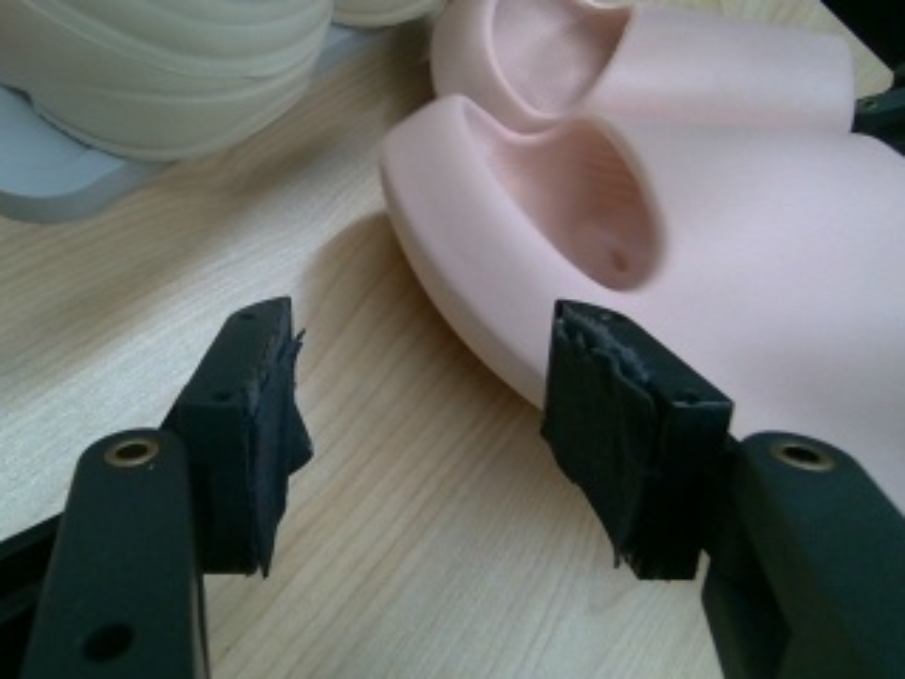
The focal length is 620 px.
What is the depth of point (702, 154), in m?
0.17
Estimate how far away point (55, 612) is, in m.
0.05
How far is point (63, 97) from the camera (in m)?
0.16
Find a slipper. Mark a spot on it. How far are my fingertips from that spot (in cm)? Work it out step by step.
Where the fingertips would meet: at (417, 350), depth: about 11.2 cm
Slipper: at (547, 60), depth: about 22.2 cm
Forward = object depth - fingertip depth = 22.2 - 11.2 = 11.0 cm
Right of the fingertips: about 5.7 cm
Down from the fingertips: about -10.3 cm
Straight-line distance = sqrt(forward^2 + right^2 + down^2) = sqrt(11.0^2 + 5.7^2 + (-10.3)^2) = 16.1 cm
